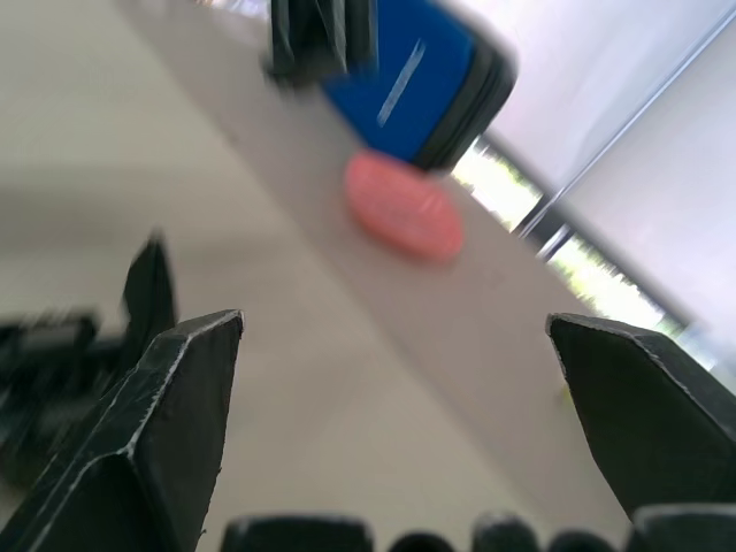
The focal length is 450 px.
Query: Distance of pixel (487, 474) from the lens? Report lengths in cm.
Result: 34.2 cm
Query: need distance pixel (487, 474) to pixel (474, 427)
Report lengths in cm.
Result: 3.9 cm
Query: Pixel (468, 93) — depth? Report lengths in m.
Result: 0.513 m
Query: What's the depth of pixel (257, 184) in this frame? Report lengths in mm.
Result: 443 mm
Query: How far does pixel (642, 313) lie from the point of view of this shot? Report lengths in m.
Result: 0.753 m
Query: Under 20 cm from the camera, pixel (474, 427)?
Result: no
